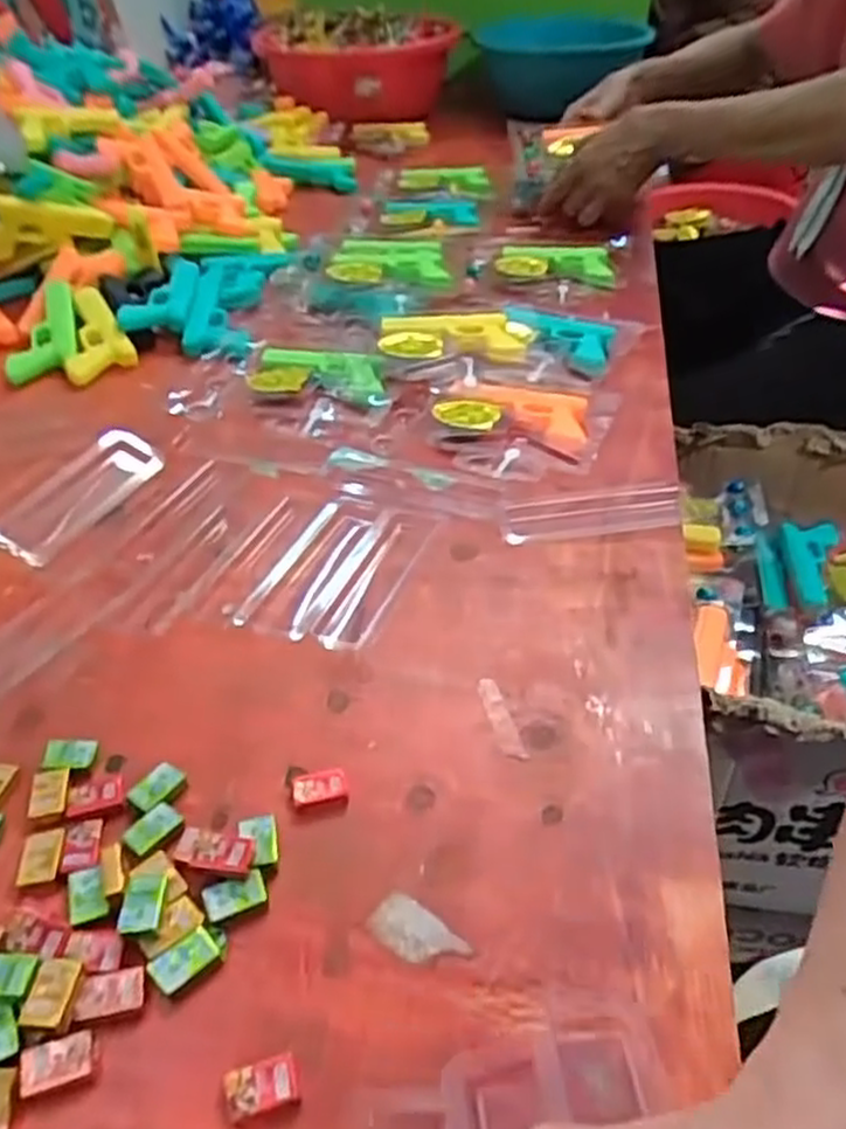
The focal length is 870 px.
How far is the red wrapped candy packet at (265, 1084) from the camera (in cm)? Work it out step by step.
Edge pixels: (223, 1101), (297, 1078)
Physical size ≈ 2.9 cm
Apparent size = √((297 - 223)² + (1101 - 1078)²) = 77 px
Distance from the camera = focal length · physical size / apparent size = 870 · 2.9 / 77 = 32.8 cm
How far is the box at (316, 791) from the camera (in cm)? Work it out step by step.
Edge pixels: (290, 794), (347, 782)
Physical size ≈ 2.8 cm
Apparent size = √((347 - 290)² + (794 - 782)²) = 58 px
Distance from the camera = focal length · physical size / apparent size = 870 · 2.8 / 58 = 42.0 cm
